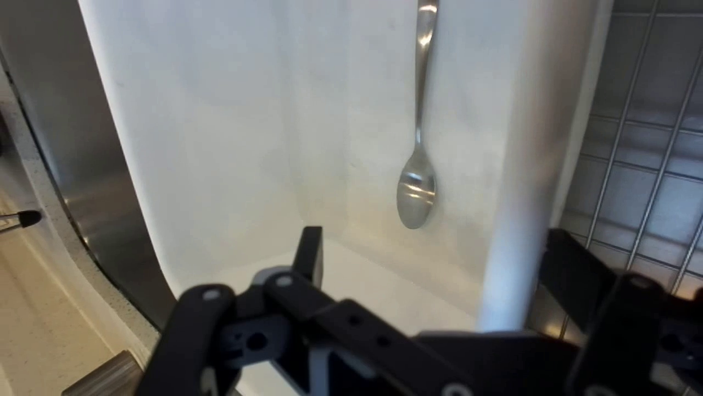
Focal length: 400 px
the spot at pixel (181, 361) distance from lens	8 centimetres
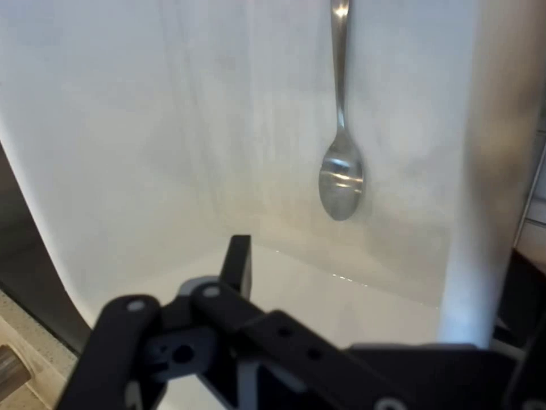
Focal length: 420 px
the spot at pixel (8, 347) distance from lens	41 centimetres
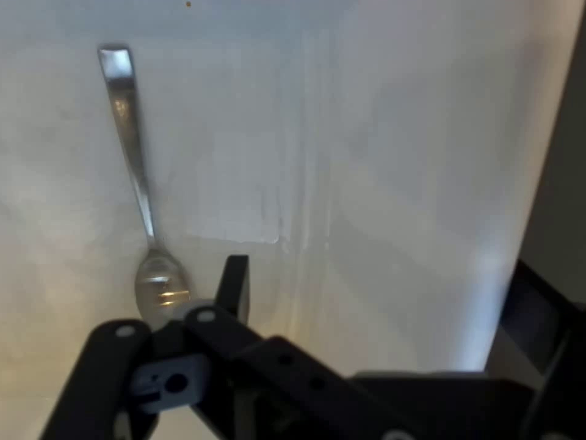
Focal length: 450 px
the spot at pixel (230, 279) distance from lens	13 centimetres
